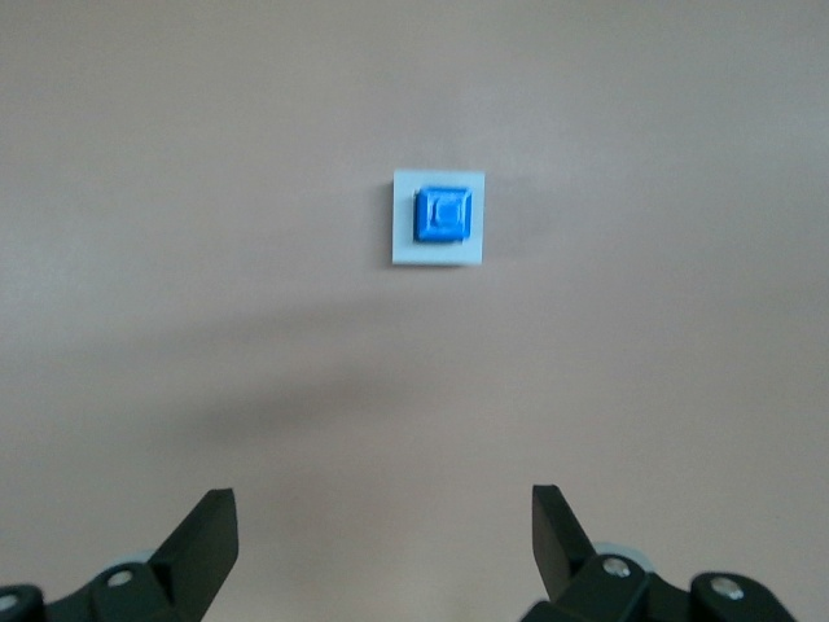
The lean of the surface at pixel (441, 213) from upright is 89 deg.
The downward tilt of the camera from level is 82 deg.
